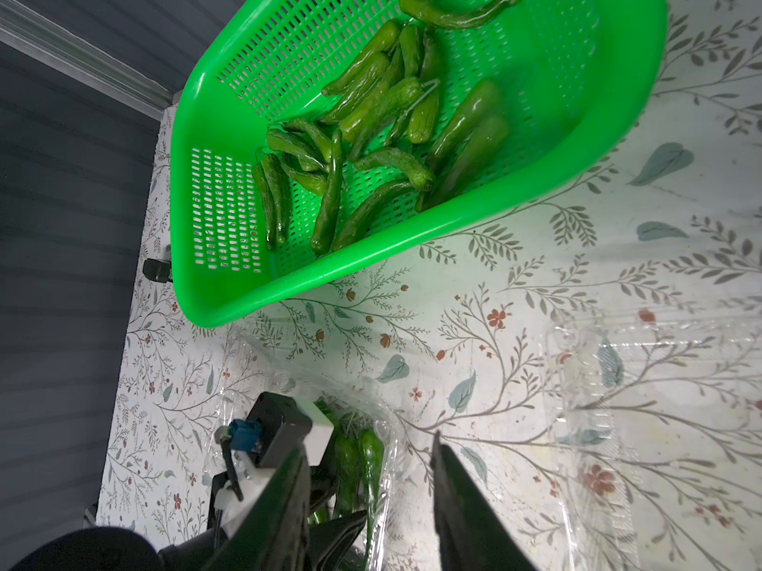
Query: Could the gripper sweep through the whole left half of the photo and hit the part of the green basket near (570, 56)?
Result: no
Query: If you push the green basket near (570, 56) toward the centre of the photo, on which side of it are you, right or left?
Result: right
